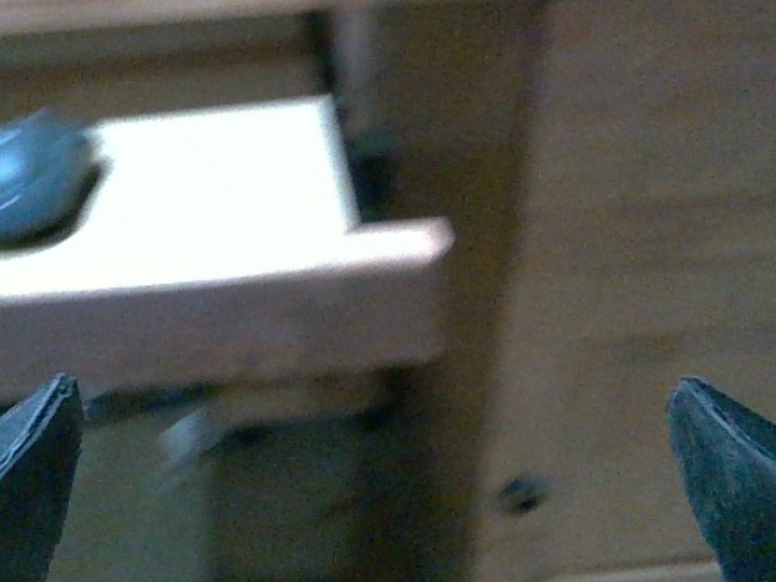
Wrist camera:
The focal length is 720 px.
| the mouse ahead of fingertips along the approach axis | 17.9 centimetres |
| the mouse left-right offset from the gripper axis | Left 12.3 centimetres |
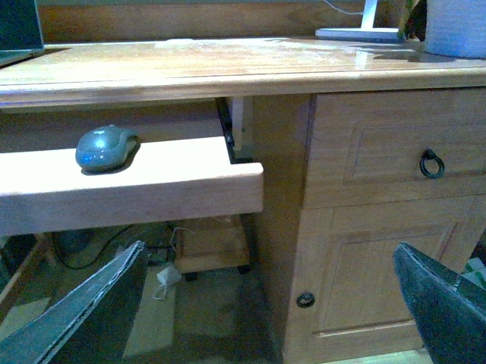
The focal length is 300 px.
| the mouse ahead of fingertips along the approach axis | 20.2 centimetres |
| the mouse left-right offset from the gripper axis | Left 14.7 centimetres |
